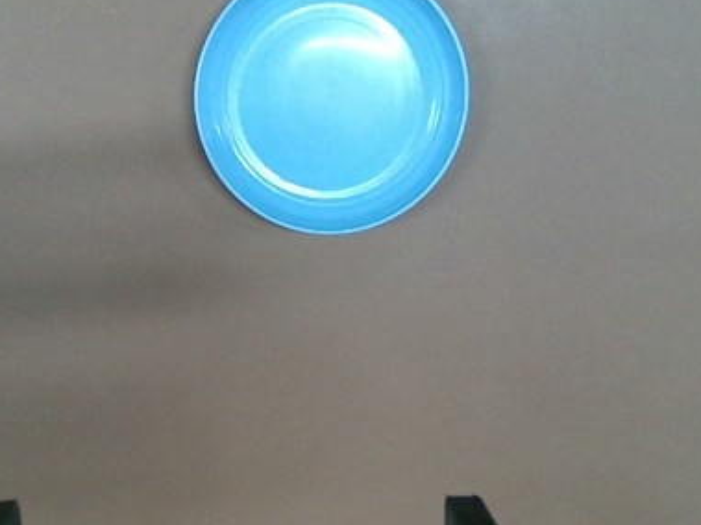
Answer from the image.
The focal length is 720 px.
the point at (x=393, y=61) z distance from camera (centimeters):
52.8
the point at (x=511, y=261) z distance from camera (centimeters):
58.2
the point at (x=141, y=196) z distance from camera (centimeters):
54.7
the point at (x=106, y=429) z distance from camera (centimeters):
60.4
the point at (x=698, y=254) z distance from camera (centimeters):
59.1
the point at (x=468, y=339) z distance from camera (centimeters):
59.9
